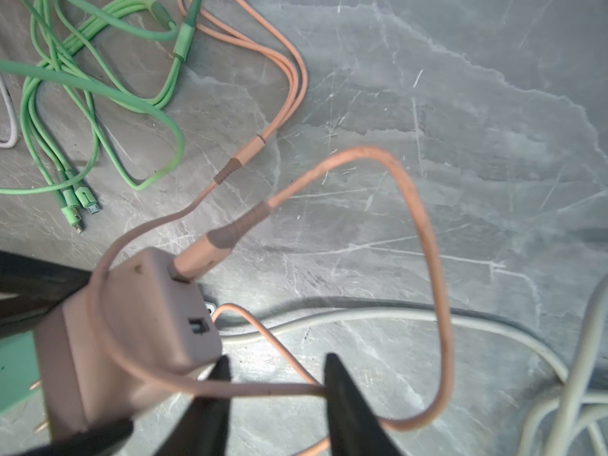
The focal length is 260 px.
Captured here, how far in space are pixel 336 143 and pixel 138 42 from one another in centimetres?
16.8

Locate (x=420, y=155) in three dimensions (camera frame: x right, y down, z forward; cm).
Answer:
(7.7, -4.6, 18.0)

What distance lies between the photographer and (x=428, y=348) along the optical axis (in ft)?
0.609

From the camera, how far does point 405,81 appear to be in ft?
0.585

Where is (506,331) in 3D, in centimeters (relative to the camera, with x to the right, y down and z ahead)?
(12.6, 6.1, 17.8)

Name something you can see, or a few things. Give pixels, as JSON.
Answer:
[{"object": "pink cable", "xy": [435, 276]}]

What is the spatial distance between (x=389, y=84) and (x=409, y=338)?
0.535 feet

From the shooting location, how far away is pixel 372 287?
18.4 centimetres

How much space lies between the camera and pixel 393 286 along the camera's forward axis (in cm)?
18.4

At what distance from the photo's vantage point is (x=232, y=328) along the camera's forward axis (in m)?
0.187

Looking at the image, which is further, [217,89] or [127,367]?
[217,89]

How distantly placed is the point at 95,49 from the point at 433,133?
0.255 meters

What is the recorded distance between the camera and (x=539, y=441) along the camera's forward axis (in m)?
0.179

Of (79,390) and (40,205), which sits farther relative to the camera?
(40,205)

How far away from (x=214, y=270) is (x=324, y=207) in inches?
3.62

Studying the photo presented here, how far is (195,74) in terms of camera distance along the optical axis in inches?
7.08

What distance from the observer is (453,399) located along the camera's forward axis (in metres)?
0.187
